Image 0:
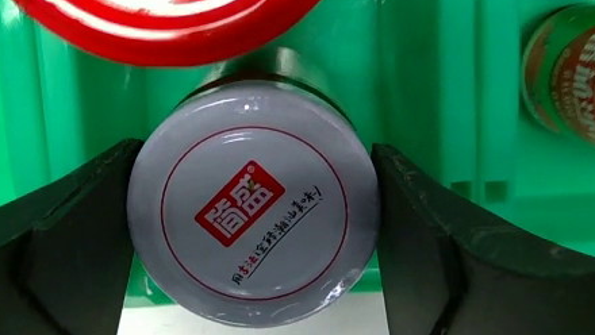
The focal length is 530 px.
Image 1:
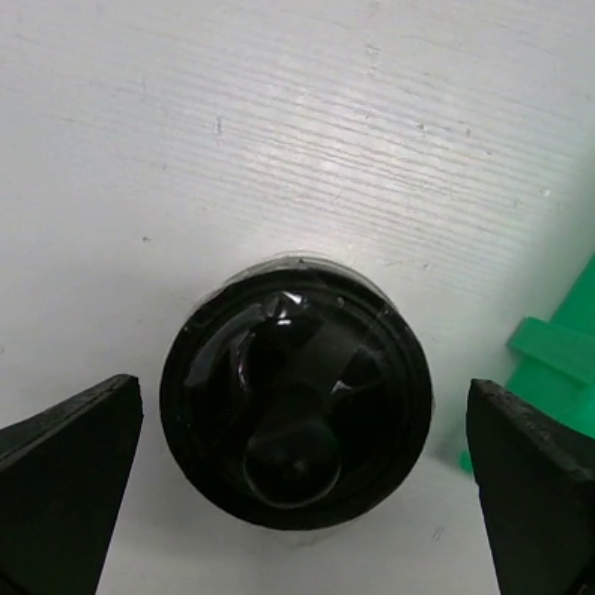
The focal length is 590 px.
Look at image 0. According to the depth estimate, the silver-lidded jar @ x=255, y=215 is five inches from the camera.
